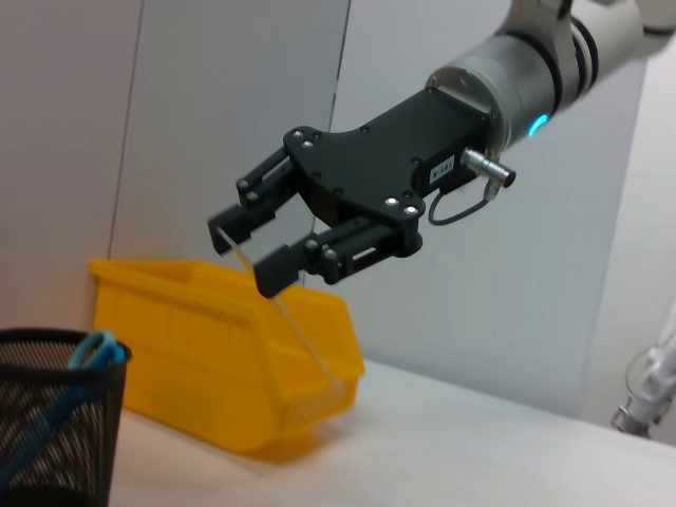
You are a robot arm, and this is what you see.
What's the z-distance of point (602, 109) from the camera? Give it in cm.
80.0 cm
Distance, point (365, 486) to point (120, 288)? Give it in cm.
25.9 cm
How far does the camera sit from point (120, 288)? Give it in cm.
55.0 cm
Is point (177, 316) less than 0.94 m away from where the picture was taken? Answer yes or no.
Yes
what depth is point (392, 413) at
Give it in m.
0.678 m
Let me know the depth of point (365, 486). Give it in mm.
491 mm
